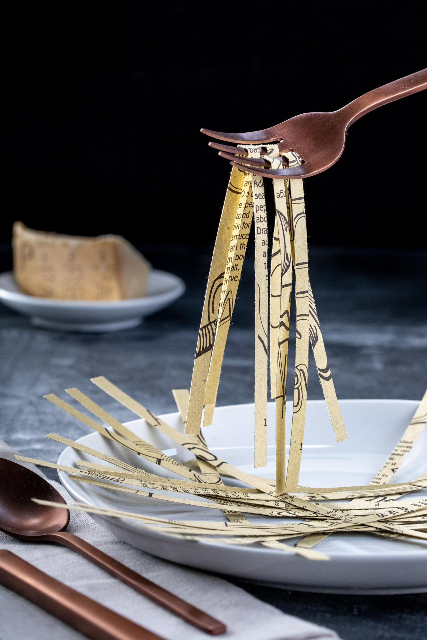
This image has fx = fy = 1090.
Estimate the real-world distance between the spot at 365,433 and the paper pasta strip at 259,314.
Just about 13.8 centimeters.

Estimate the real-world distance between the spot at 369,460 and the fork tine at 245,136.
Just about 19.6 centimeters.

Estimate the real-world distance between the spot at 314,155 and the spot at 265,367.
Just about 10.5 centimeters.

